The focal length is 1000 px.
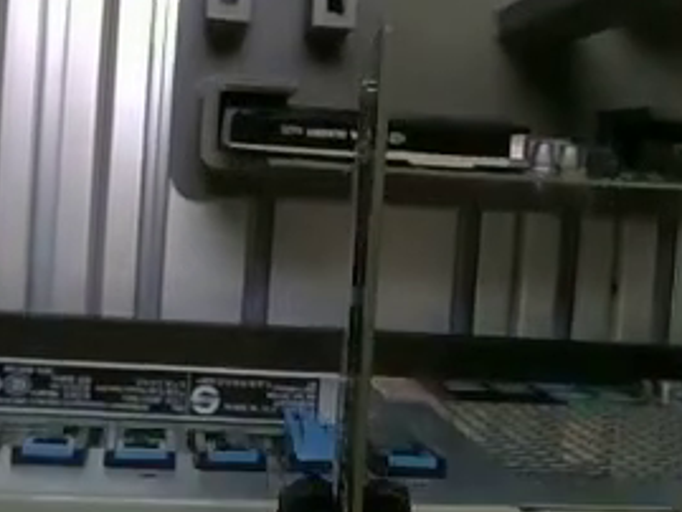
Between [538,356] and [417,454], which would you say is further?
[538,356]

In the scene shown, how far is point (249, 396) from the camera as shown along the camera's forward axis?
1.150 feet

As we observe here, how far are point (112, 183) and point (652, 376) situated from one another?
0.208 metres

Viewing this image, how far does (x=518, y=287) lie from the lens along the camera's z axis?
0.382m

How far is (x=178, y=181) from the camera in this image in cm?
35.5

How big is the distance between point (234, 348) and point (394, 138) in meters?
0.103

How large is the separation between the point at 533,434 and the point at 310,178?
5.14 inches

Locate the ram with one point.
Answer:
(363,254)

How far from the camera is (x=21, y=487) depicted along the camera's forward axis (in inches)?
7.68

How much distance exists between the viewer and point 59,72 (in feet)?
1.134

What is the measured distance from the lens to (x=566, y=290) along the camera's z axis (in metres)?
0.386

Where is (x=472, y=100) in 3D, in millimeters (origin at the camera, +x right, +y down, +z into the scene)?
(48, -57, 368)

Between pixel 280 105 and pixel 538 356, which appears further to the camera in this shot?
pixel 538 356

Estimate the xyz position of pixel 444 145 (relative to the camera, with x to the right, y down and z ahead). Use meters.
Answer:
(0.030, -0.032, 0.296)

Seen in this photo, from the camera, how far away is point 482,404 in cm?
32.1

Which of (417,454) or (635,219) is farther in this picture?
(635,219)

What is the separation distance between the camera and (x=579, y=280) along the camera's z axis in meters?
0.387
